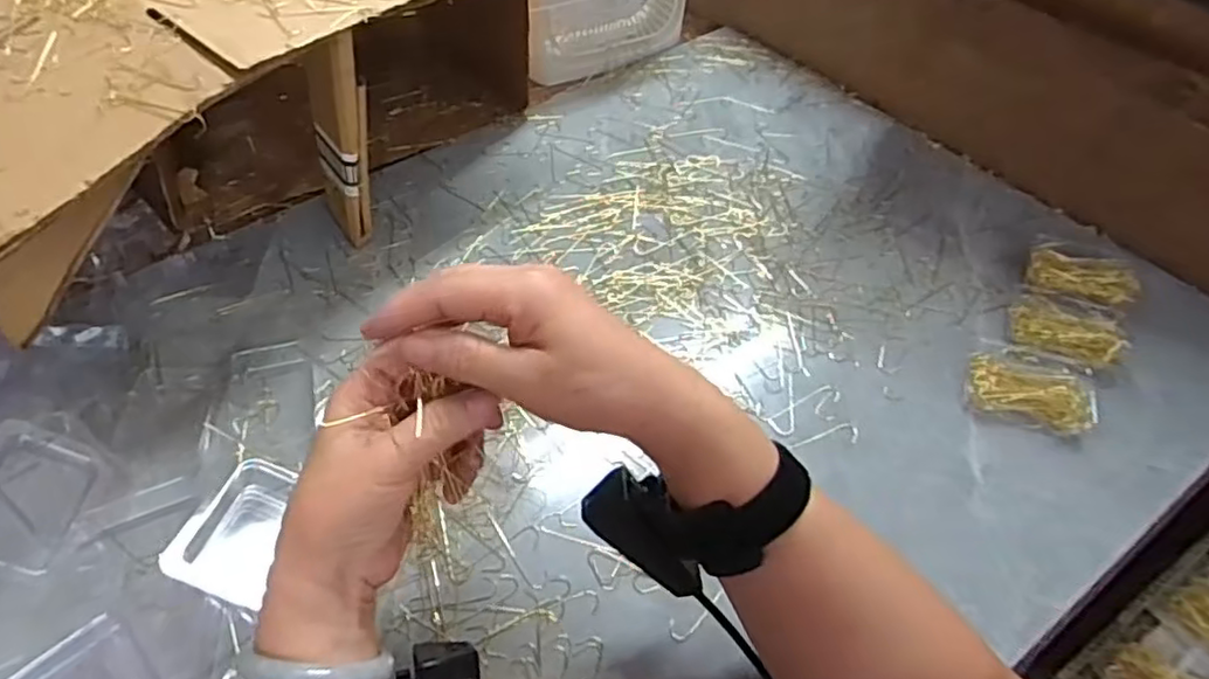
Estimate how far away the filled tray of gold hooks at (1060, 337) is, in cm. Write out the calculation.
Opposite edges: (1006, 315), (1126, 348)
Real span ≈ 9.3 cm
Span in pixels = √((1126 - 1006)² + (348 - 315)²) = 124 px
Focal length ≈ 750 px
Depth = focal length × real span / span in pixels = 750 × 9.3 / 124 = 56.3 cm
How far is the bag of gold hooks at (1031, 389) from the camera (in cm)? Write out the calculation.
Opposite edges: (966, 373), (1097, 412)
Real span ≈ 9.5 cm
Span in pixels = √((1097 - 966)² + (412 - 373)²) = 137 px
Depth = focal length × real span / span in pixels = 750 × 9.5 / 137 = 52.0 cm
